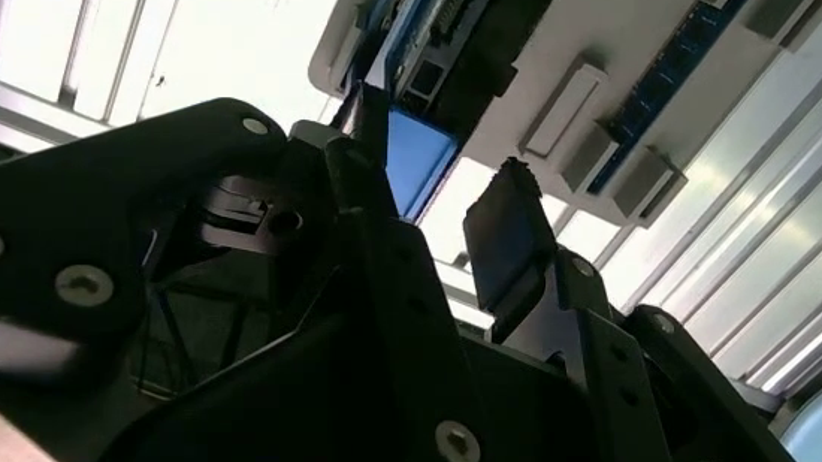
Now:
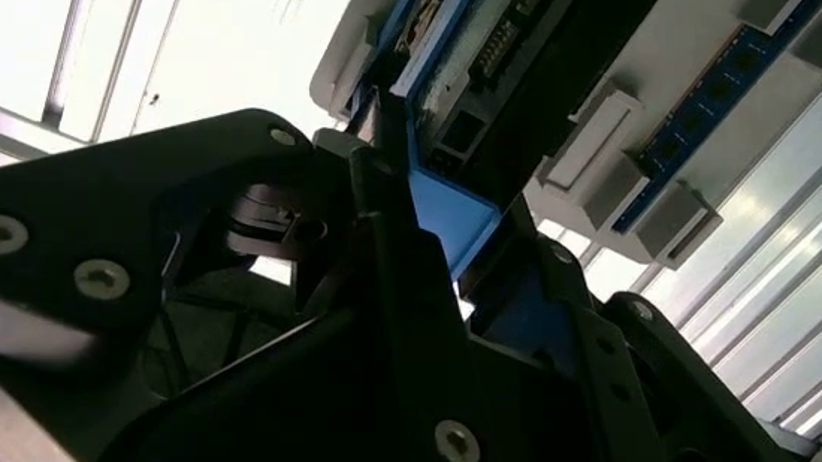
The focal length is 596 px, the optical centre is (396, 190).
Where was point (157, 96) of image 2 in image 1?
[163, 78]
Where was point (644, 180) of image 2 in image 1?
[614, 145]
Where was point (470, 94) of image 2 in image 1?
[431, 47]
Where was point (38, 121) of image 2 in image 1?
[54, 102]
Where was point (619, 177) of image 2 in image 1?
[592, 144]
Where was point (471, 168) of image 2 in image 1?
[435, 107]
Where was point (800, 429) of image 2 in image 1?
[765, 386]
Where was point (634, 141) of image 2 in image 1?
[604, 110]
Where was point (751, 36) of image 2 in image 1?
[703, 10]
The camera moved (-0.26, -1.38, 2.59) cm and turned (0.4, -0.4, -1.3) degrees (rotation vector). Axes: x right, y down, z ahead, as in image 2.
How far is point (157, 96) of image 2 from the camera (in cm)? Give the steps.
Match in image 1: (163, 78)
Lens distortion: small
Without the rotation = (163, 78) rotated by (-0.4, 0.4, 1.3) degrees = (171, 77)
Parallax in y = 77 − 96 = -19 px
Pixels from centre = 77 − 190 = -113 px
Depth = (focal length × move down − pixels from centre × move ahead) ÷ parallax = (596 × (-1.38) − (-113) × 2.59) ÷ (-19) = (-822.48 − (-292.67)) ÷ (-19) = -529.81 ÷ (-19) = 27.9 cm
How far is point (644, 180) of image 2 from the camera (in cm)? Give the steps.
Match in image 1: (614, 145)
Lens distortion: small
Without the rotation = (614, 145) rotated by (-0.4, 0.4, 1.3) degrees = (620, 154)
Parallax in y = 154 − 180 = -26 px
Pixels from centre = 154 − 190 = -36 px
Depth = (focal length × move down − pixels from centre × move ahead) ÷ parallax = (596 × (-1.38) − (-36) × 2.59) ÷ (-26) = (-822.48 − (-93.24)) ÷ (-26) = -729.24 ÷ (-26) = 28.0 cm
